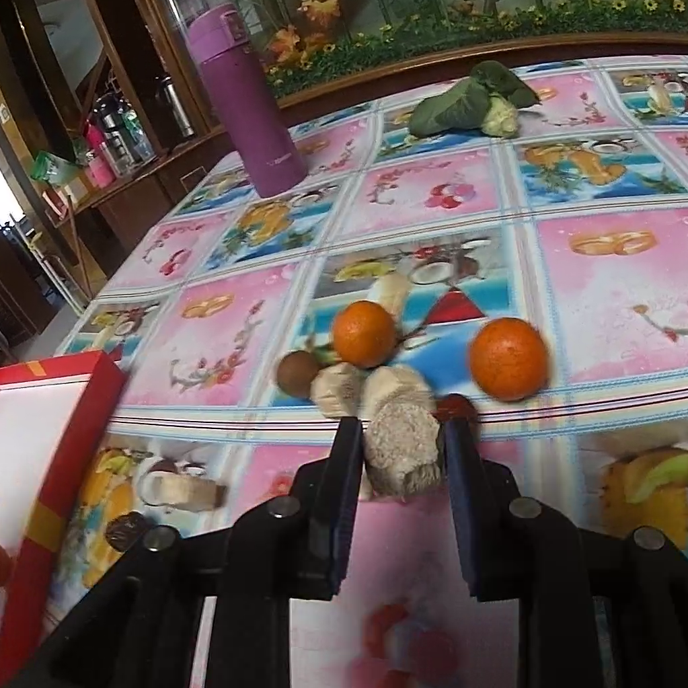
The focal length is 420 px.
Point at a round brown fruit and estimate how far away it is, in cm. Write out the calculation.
Pixel: (295, 372)
Edges: (288, 395), (305, 351)
Size in the image = sqrt((305 - 288)**2 + (395 - 351)**2) = 47 px
Physical size ~ 2.3 cm
Depth = focal length * physical size / size in the image = 420 * 2.3 / 47 = 20.6 cm
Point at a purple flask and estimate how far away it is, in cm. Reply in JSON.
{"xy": [220, 45], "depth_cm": 31.0}
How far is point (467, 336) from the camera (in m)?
0.201
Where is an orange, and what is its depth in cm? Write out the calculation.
Pixel: (508, 352)
Edges: (506, 317), (510, 401)
Size in the image = sqrt((510 - 506)**2 + (401 - 317)**2) = 84 px
Physical size ~ 3.3 cm
Depth = focal length * physical size / size in the image = 420 * 3.3 / 84 = 16.5 cm
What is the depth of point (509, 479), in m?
0.091
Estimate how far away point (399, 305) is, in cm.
23.3
